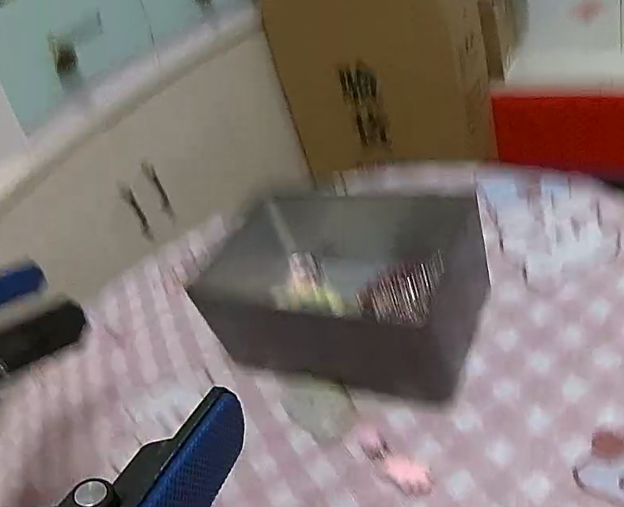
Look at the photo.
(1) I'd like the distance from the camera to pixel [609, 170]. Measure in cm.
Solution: 124.0 cm
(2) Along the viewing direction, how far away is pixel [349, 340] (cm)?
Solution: 22.0 cm
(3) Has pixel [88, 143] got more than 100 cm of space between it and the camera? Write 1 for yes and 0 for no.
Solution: 0
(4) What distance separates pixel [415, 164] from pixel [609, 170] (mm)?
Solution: 621 mm
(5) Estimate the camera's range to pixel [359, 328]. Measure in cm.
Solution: 20.9 cm
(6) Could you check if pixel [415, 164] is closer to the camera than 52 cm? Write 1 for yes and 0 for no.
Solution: 0
